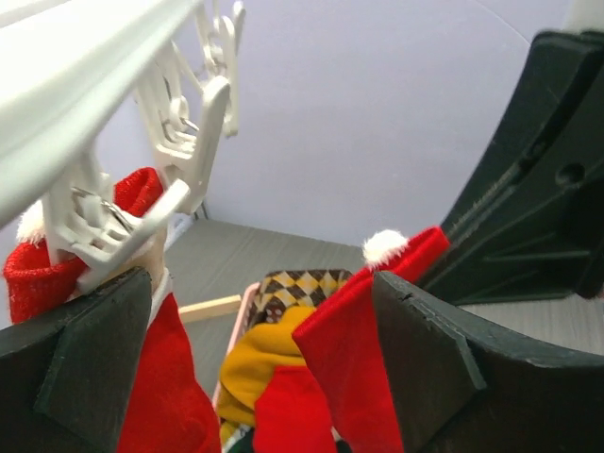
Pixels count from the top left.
### Hey, is the red sock seen at <292, 410> within 400 millimetres of your fingertips right now?
yes

